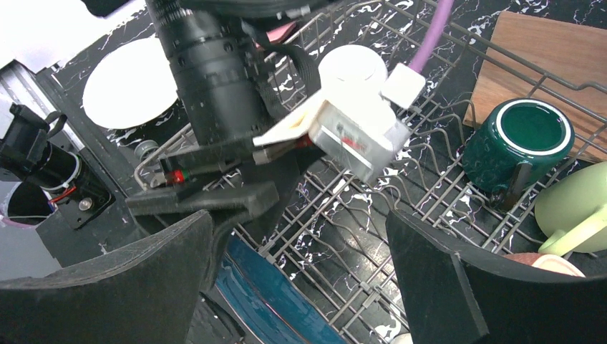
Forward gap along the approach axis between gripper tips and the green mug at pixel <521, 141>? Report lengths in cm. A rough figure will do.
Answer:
15 cm.
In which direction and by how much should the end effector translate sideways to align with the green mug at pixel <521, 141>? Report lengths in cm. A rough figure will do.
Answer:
Right by 23 cm.
